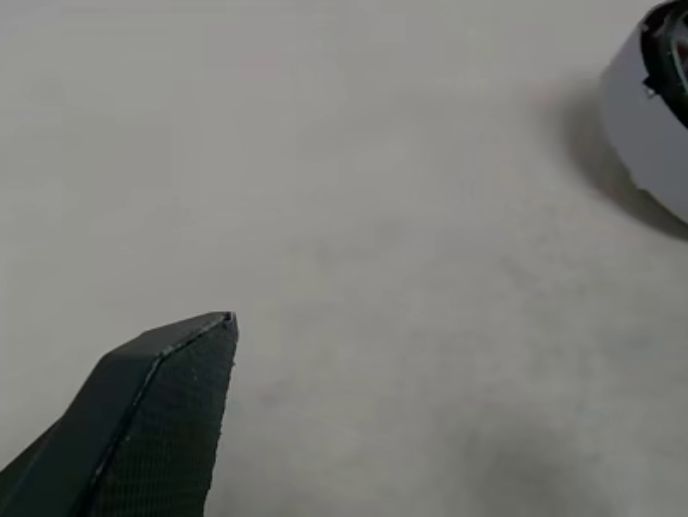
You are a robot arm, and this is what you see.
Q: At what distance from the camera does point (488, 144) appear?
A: Around 22.8 cm
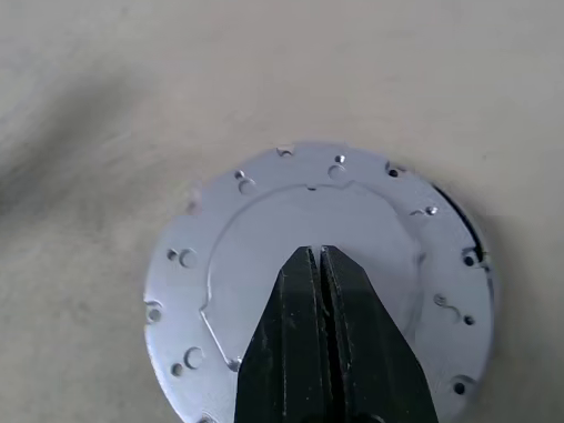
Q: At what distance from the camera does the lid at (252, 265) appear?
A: Around 11.4 cm
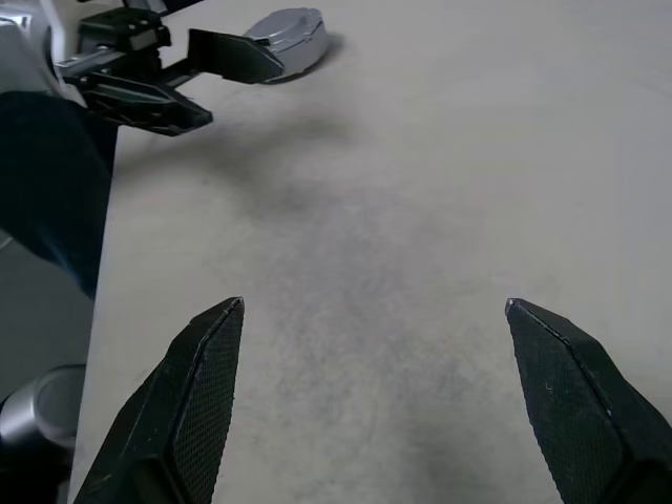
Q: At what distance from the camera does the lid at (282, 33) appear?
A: Around 37.6 cm
